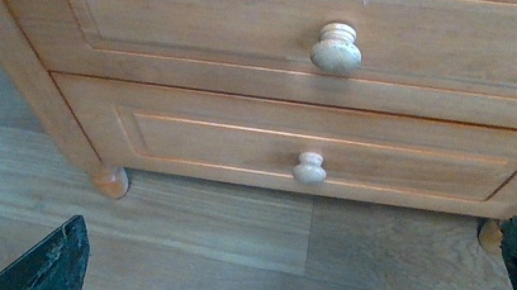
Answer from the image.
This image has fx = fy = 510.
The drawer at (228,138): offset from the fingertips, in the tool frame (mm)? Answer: 22 millimeters left / 138 millimeters down / 250 millimeters forward
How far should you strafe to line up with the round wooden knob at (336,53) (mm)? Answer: 36 millimeters right
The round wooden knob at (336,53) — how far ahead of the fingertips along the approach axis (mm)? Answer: 151 millimeters
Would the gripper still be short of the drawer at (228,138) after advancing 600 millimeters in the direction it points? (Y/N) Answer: N
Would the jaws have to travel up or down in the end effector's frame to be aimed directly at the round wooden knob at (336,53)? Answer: down
